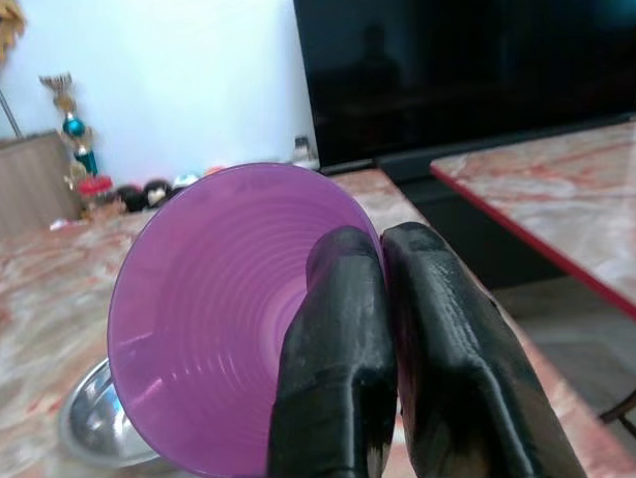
Please report the distance between the lens and the spot at (268, 251). A rough figure will do.
Answer: 6 in from the camera.
Could you estimate how far the spot at (382, 176) is from the camera? A rough figure will do.
Answer: 34 in.
How do the spot at (218, 294) and the spot at (67, 248) compare, which is closer to the camera?
Answer: The nearer one is the spot at (218, 294).
Need depth of the spot at (223, 294) from the camera. A rough figure will do.
Answer: 6 in or so.
I'd like to know the distance between the spot at (67, 248) and the spot at (223, 294). A rough figure will do.
Answer: Just about 31 in.
How far does the camera sit from the spot at (524, 189)? A rough figure will do.
Answer: I'd estimate 26 in.
For this image, determine the depth of the spot at (92, 423). A rough figure will do.
Answer: Somewhere near 12 in.
